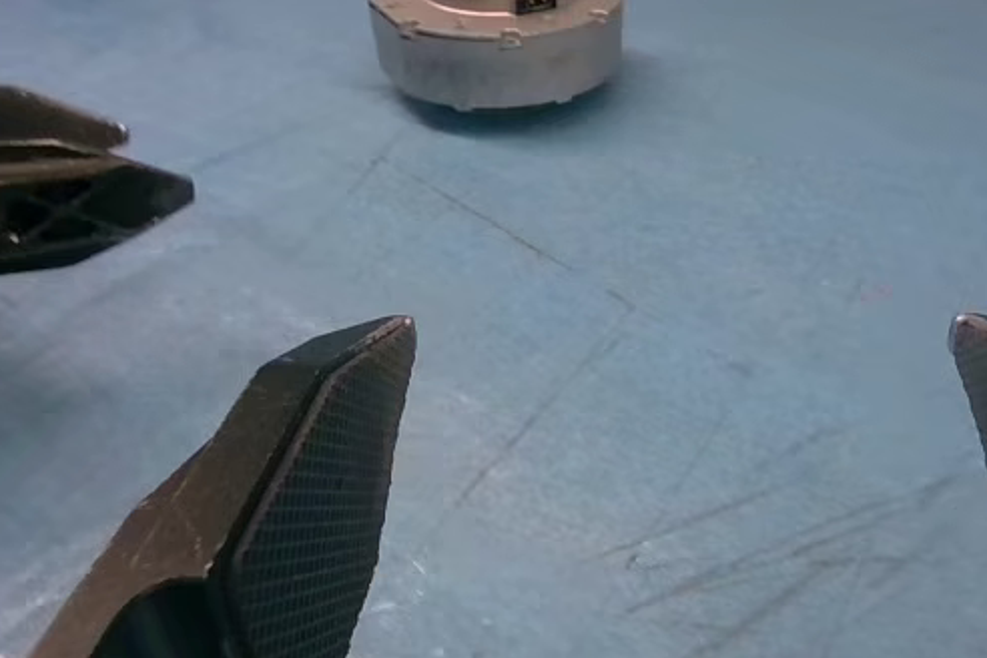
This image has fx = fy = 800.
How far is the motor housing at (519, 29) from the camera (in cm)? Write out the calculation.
Physical span ≈ 9.7 cm
Edge pixels: (372, 29), (622, 29)
Span in pixels = 622 - 372 = 250 px
Depth = focal length × physical span / span in pixels = 800 × 9.7 / 250 = 31.0 cm
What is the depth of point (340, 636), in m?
0.078
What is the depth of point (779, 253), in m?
0.252
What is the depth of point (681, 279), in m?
0.241
